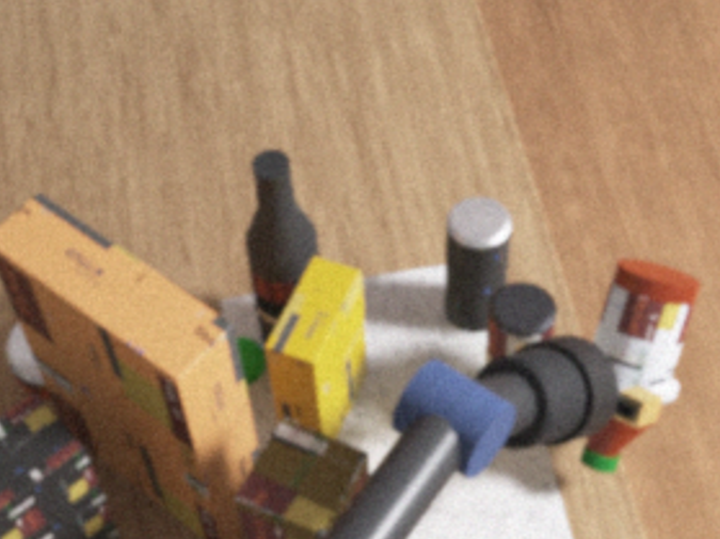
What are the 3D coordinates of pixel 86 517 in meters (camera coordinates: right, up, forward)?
(-0.204, -0.185, 1.022)

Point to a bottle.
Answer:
(638,341)

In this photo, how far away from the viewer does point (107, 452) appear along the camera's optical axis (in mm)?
1157

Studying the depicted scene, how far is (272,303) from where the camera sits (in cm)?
117.2

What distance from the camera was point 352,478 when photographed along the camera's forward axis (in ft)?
3.127

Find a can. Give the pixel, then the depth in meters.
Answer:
(476, 261), 1.158 meters

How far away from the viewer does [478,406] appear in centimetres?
88.1

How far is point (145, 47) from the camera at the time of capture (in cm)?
148.0

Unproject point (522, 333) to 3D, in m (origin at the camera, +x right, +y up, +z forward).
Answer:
(0.125, -0.051, 1.089)

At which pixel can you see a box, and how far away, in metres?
(321, 349), 1.060 metres

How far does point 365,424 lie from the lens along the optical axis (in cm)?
119.7

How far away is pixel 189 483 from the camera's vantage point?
1052mm

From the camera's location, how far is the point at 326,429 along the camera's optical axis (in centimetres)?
114.7

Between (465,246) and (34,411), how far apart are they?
14.86 inches
